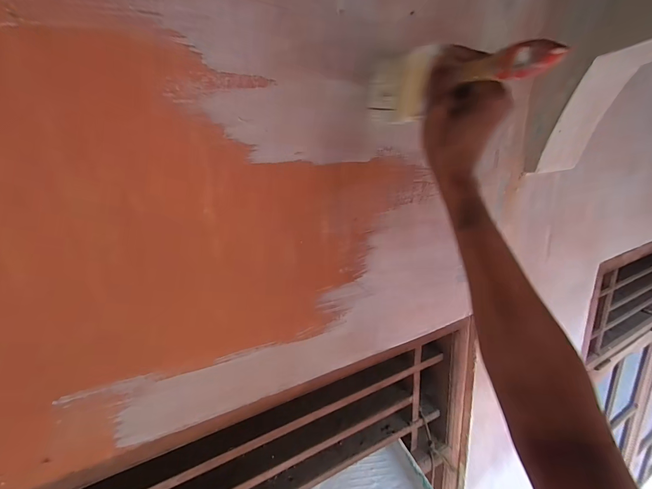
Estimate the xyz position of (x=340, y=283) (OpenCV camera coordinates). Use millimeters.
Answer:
(20, 53, 422)

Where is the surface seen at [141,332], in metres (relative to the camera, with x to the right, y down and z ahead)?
(-0.186, 0.089, 0.313)

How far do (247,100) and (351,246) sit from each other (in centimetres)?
21.1

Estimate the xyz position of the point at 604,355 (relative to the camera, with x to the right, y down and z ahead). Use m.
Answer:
(0.886, 0.353, 0.990)

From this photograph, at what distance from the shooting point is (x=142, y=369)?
0.32 m

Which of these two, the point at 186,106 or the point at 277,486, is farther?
the point at 277,486

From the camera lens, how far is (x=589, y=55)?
1.403ft

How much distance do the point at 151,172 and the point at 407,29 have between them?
335mm

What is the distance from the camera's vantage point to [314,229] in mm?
381

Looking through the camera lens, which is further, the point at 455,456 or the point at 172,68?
the point at 455,456

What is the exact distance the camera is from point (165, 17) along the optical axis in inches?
10.41

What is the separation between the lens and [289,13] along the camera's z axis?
0.30 metres

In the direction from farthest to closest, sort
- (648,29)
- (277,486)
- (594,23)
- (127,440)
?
(277,486), (594,23), (648,29), (127,440)

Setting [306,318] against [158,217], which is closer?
[158,217]

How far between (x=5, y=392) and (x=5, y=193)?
0.17m

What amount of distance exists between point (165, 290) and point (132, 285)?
0.03 m

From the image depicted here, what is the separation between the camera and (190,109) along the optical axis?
291 mm

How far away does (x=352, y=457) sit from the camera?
1.891 ft

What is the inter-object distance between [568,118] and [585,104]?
2.6cm

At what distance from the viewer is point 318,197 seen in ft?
1.22

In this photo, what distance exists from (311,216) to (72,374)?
0.28m

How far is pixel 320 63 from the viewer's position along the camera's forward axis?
336mm

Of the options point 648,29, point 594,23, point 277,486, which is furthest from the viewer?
point 277,486
